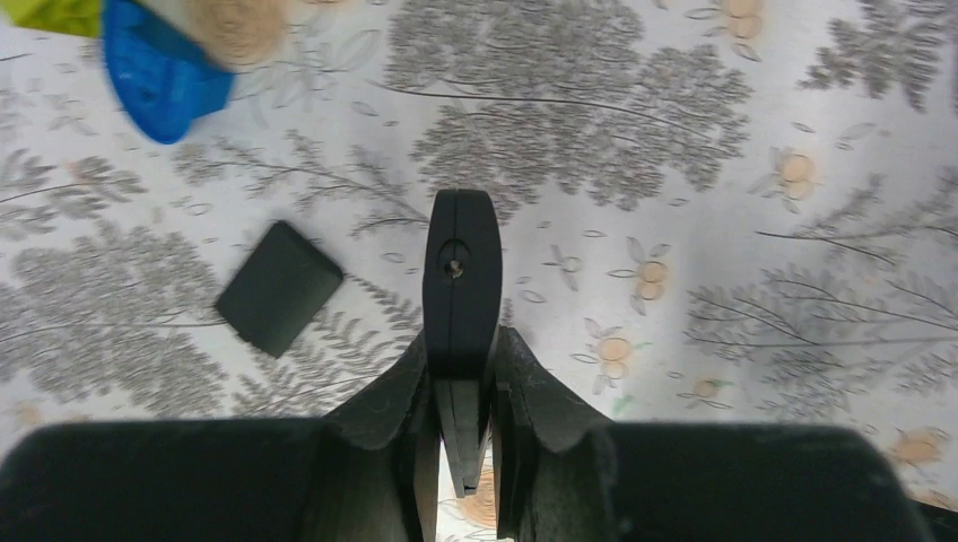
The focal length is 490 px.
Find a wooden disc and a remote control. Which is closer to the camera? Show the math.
Wooden disc: pixel (232, 23), depth ≈ 18.0 cm
Remote control: pixel (461, 282), depth ≈ 8.5 cm
Compare the depths: 8.5 < 18.0
Closer: remote control
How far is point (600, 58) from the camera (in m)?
0.168
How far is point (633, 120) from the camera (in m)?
0.174
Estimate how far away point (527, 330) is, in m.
0.206
